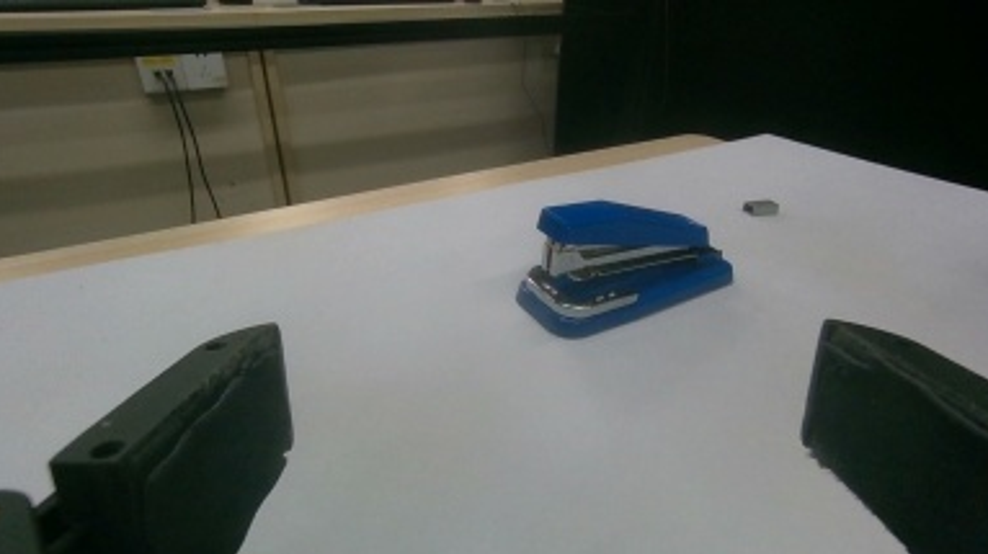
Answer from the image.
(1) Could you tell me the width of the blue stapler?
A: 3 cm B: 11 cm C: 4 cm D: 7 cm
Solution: D
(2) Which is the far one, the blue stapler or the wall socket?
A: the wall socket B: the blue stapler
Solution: A
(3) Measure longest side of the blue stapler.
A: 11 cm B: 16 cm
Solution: A
